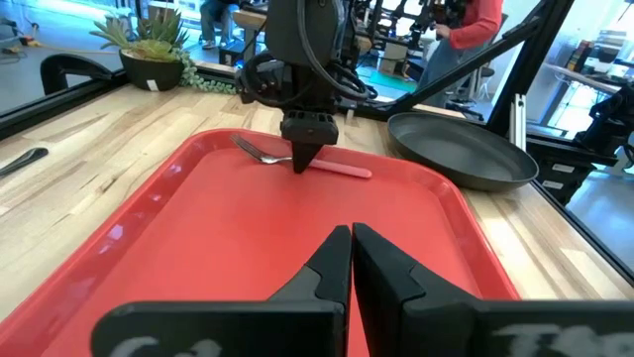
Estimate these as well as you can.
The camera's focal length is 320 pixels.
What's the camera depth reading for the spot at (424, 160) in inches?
18.1in
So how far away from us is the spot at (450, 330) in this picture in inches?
1.7in
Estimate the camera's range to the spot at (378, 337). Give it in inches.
3.0in
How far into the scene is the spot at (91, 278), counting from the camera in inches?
8.7in
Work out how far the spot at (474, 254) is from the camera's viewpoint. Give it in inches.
12.6in
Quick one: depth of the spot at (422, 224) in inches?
14.7in
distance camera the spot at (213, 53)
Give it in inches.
123.8in
